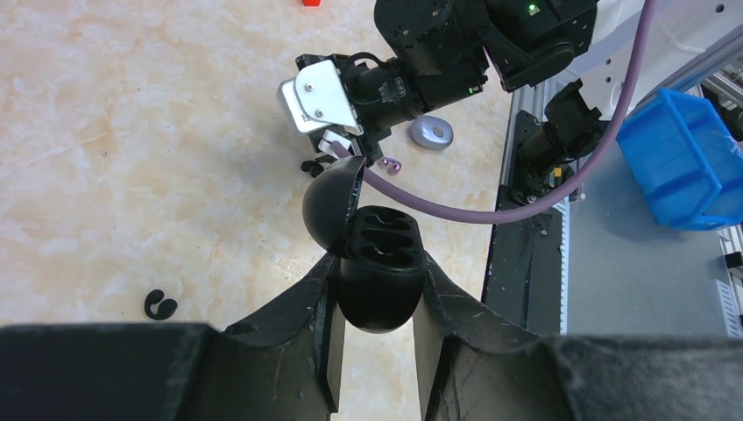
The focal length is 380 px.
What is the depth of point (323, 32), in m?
0.559
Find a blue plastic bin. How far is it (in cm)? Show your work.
Pixel: (679, 158)
Endpoints: (656, 99), (719, 228)
Size in the image = sqrt((719 - 656)^2 + (228 - 99)^2) = 144 px
Real size: about 25.6 cm
Distance = focal length * real size / size in the image = 380 * 25.6 / 144 = 67.6 cm
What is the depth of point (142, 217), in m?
0.354
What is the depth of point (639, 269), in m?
0.609
